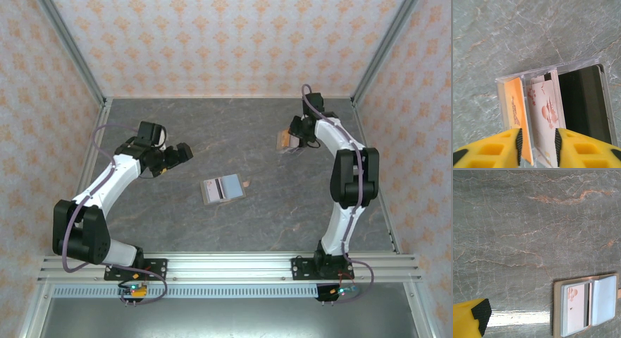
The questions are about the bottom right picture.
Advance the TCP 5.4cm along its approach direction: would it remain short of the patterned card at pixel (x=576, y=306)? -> yep
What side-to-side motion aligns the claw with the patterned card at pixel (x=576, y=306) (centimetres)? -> right by 3cm
